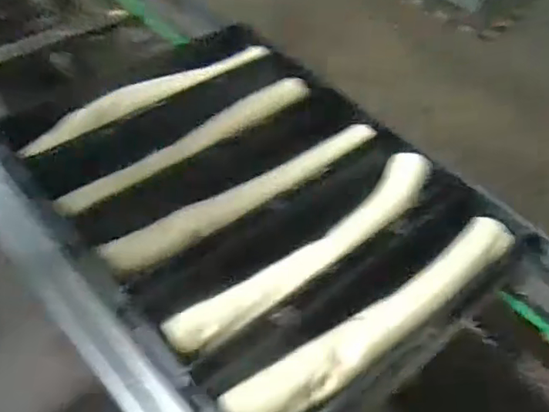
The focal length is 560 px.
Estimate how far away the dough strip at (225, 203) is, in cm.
64.3
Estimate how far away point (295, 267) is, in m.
0.582
